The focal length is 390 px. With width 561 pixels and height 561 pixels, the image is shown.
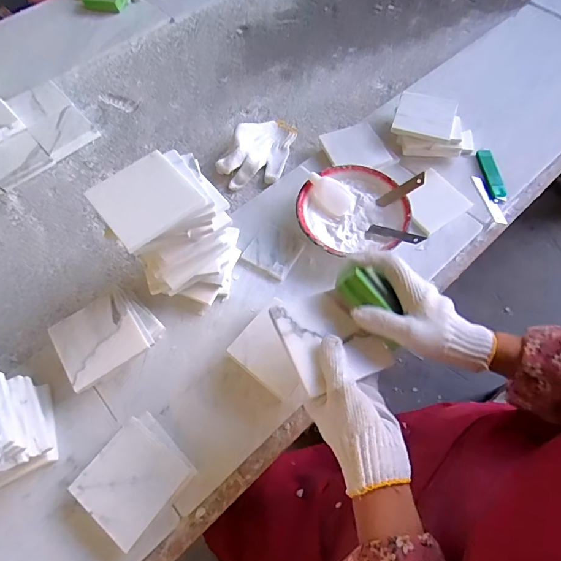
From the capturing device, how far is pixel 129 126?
2.615ft

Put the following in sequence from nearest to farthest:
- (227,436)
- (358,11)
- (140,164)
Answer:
(140,164)
(227,436)
(358,11)

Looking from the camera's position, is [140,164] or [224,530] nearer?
[140,164]

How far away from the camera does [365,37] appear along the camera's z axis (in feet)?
3.018

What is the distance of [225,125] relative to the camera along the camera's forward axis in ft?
2.598

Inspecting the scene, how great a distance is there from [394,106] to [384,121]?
0.130 ft

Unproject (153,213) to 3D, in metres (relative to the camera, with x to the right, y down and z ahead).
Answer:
(-0.141, -0.075, 0.432)

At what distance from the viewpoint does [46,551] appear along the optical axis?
449 mm

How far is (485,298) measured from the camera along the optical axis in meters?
1.603

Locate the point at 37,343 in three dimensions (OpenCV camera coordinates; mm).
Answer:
(-358, 92, 576)

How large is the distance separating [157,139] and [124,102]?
0.148 meters

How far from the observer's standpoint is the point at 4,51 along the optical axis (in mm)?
876

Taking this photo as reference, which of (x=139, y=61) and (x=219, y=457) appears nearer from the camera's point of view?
(x=219, y=457)

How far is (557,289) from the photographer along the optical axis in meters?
1.568

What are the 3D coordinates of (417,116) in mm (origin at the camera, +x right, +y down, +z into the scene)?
(245, -292, 687)

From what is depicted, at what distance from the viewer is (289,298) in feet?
1.930

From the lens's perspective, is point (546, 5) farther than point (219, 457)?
Yes

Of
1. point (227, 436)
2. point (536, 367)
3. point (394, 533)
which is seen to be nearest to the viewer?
point (394, 533)

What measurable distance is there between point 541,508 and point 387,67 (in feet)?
2.813

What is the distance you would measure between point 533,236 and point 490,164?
3.771 feet

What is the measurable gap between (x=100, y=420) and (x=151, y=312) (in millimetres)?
156

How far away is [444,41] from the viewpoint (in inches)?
34.91

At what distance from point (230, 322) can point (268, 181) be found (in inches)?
10.91
